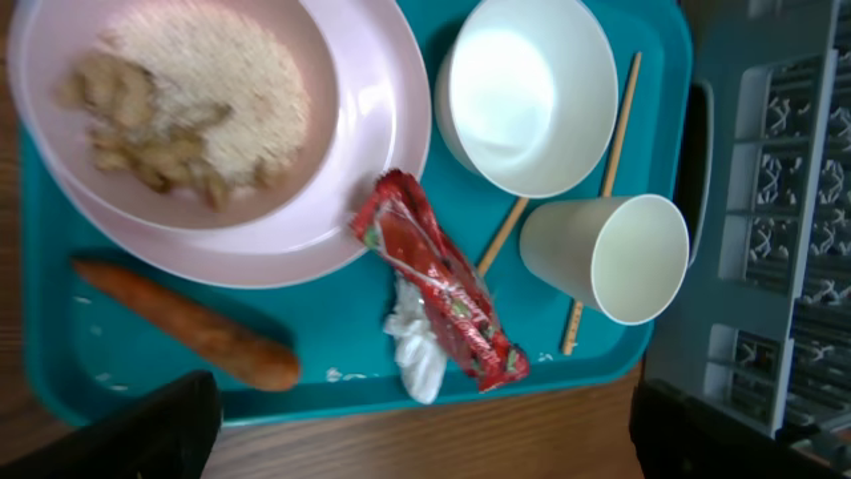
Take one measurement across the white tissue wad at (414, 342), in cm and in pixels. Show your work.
Physical span ≈ 7.1 cm
Edges: (396, 290), (435, 398)
Span in the image = √((435 − 396)² + (398 − 290)²) = 115 px
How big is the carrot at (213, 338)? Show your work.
Physical span ≈ 12.1 cm
Edges: (74, 269), (297, 381)
Span in the image = √((297 − 74)² + (381 − 269)²) = 250 px
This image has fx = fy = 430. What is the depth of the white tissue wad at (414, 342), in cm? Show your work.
Distance = focal length × physical span / span in the image = 430 × 7.1 / 115 = 26.5 cm
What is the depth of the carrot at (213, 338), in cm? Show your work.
Distance = focal length × physical span / span in the image = 430 × 12.1 / 250 = 20.8 cm
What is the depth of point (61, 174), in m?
0.171
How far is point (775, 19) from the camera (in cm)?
29.0
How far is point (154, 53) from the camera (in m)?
0.196
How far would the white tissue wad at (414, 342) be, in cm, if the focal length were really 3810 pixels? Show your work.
Distance = focal length × physical span / span in the image = 3810 × 7.1 / 115 = 235.2 cm
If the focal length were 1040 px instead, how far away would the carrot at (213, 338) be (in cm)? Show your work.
Distance = focal length × physical span / span in the image = 1040 × 12.1 / 250 = 50.3 cm
